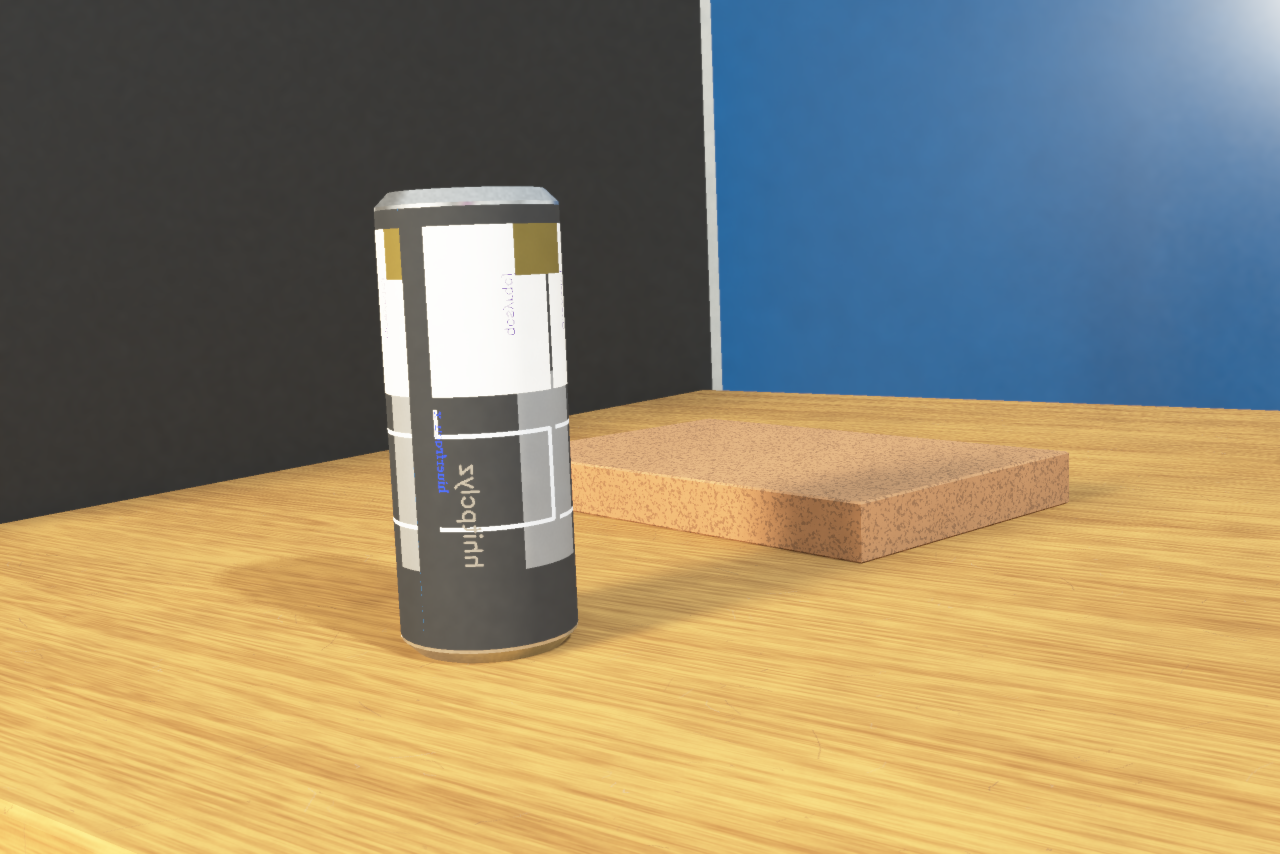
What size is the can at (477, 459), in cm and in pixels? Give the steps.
True size ≈ 13.3 cm
Endpoints: (465, 187), (487, 662)
Apparent size = √((487 - 465)² + (662 - 187)²) = 476 px
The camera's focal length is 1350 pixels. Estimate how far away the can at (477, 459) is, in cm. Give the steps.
Depth = focal length · true size / apparent size = 1350 · 13.3 / 476 = 37.7 cm
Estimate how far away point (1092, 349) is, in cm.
173.8
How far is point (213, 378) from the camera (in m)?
0.721
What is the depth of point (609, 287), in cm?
99.2
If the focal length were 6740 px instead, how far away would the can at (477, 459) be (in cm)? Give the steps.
Depth = focal length · true size / apparent size = 6740 · 13.3 / 476 = 188.3 cm
